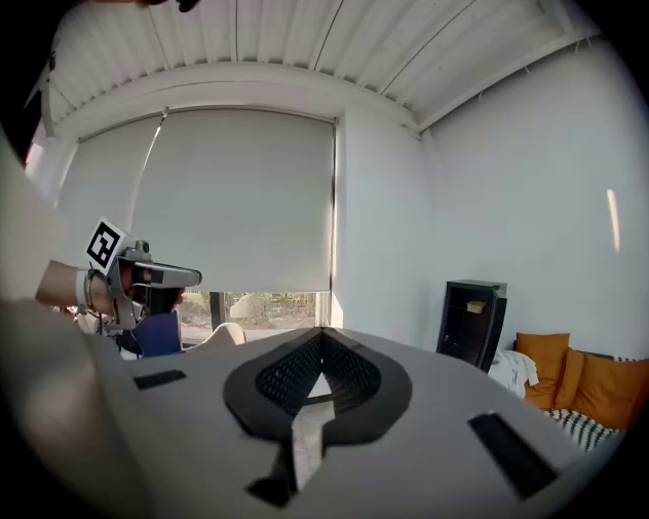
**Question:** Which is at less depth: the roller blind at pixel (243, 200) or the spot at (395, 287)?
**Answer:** The roller blind at pixel (243, 200).

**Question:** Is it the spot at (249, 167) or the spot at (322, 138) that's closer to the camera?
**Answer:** The spot at (249, 167).

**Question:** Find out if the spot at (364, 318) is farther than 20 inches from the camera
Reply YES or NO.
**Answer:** YES.

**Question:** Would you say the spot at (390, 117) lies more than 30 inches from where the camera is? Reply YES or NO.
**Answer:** YES.

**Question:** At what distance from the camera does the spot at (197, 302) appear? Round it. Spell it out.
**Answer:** Forty-two inches.

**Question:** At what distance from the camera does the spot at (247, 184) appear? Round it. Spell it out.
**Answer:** Forty-three inches.

